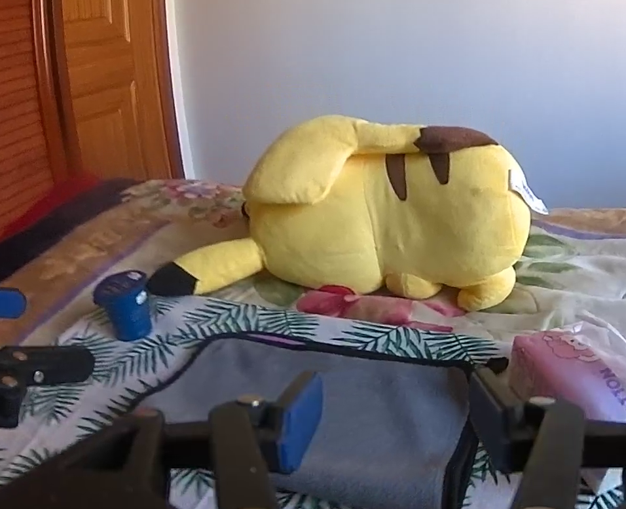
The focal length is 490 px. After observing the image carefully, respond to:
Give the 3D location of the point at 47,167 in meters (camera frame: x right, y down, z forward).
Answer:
(-0.578, -0.185, 0.920)

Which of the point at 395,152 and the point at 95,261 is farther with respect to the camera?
the point at 95,261

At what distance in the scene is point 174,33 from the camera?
72.04 inches

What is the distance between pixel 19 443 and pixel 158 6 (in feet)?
5.931

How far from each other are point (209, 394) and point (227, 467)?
0.400 meters

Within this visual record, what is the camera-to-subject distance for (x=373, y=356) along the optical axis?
490 millimetres

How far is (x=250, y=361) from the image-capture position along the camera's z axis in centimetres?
49.2

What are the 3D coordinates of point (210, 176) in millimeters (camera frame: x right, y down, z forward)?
(-453, -337, 2076)

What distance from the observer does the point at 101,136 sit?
63.77 inches

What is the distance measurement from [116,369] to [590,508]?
1.596ft

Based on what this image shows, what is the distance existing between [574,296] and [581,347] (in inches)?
9.33

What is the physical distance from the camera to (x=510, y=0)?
1268mm

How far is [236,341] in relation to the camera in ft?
1.725

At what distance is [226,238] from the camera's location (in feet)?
2.778

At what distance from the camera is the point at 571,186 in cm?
142.4

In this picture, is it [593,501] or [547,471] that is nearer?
[547,471]

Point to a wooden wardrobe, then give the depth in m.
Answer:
(4, 66), 0.766 m

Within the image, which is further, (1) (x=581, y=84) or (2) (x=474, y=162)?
(1) (x=581, y=84)
